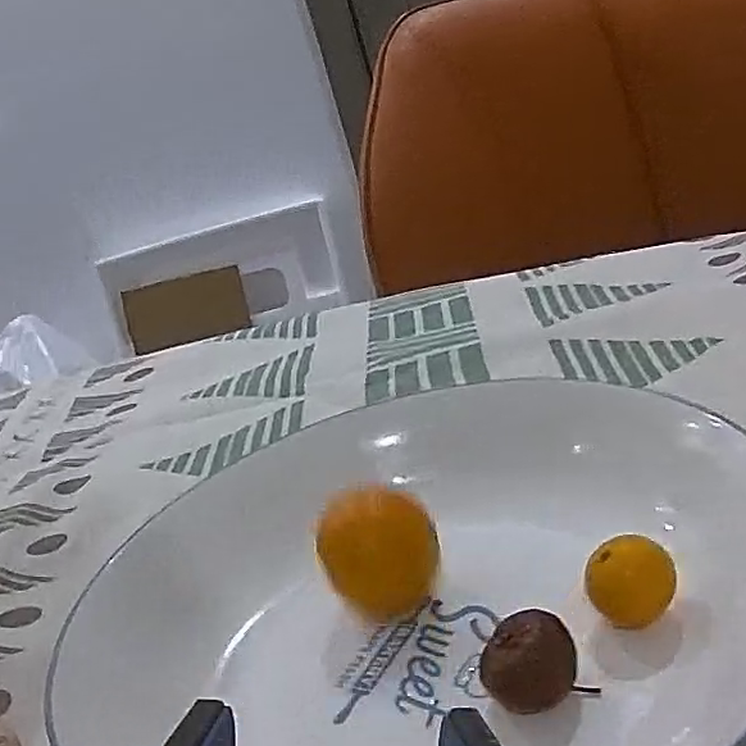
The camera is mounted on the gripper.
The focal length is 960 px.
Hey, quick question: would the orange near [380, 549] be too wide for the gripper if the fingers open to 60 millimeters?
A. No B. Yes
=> A
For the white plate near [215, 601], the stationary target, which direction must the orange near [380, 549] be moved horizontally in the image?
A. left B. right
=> A
